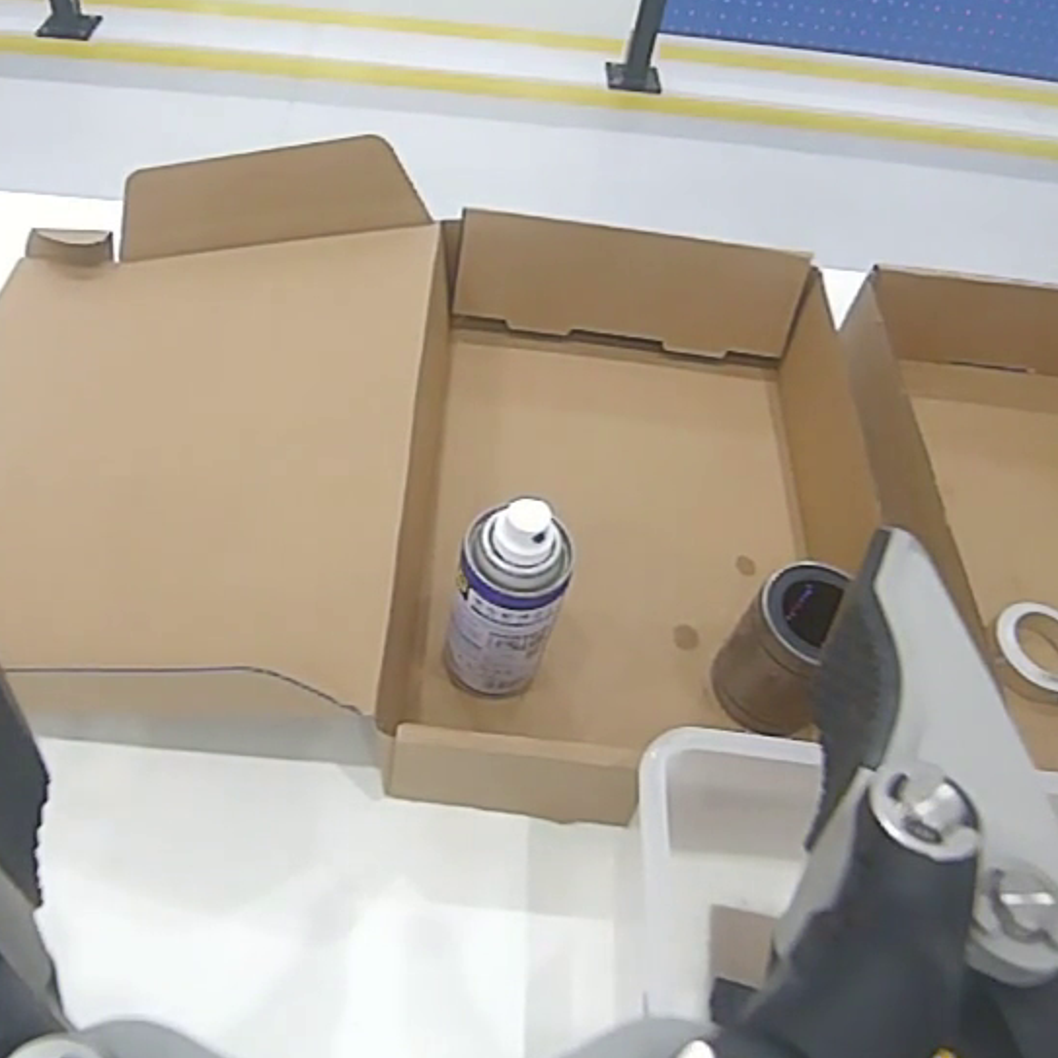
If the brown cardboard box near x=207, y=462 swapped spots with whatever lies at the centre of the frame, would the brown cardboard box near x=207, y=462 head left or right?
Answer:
right
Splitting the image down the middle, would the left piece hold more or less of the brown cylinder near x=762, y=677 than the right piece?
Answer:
less
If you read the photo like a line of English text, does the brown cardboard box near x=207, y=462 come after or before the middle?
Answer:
before
